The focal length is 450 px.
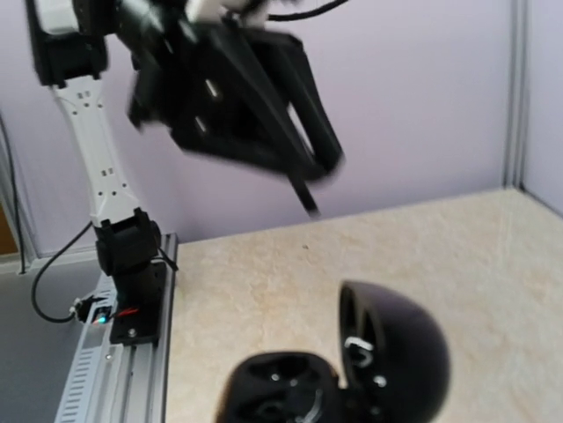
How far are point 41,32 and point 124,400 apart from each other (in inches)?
16.91

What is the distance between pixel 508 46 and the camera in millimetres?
823

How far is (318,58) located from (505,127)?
443mm

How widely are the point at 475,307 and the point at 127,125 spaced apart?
0.635m

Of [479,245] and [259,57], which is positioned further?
[479,245]

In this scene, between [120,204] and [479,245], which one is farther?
[479,245]

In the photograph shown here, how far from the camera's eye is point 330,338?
1.823 ft

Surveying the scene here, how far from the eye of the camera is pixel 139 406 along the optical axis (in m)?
0.478

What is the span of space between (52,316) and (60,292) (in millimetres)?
72

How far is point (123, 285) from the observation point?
2.055 feet

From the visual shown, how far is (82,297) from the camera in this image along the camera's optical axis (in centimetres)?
69.5

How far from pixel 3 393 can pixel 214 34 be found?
0.539 metres

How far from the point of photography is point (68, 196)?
31.67 inches

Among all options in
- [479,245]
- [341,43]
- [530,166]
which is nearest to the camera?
[479,245]

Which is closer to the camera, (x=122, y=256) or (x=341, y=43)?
(x=122, y=256)

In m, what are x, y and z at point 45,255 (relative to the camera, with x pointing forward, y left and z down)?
(0.832, 0.461, 0.086)

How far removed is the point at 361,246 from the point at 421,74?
1.159ft

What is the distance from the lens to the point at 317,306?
2.030ft

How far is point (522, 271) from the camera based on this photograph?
62.8cm

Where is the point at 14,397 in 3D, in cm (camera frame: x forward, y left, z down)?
(49.5, 33.2, 23.4)

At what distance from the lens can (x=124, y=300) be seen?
25.33 inches

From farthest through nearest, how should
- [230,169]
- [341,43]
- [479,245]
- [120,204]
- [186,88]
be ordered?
[230,169] → [341,43] → [479,245] → [120,204] → [186,88]

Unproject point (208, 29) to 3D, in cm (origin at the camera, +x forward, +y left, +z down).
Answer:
(21.0, 3.3, -8.9)
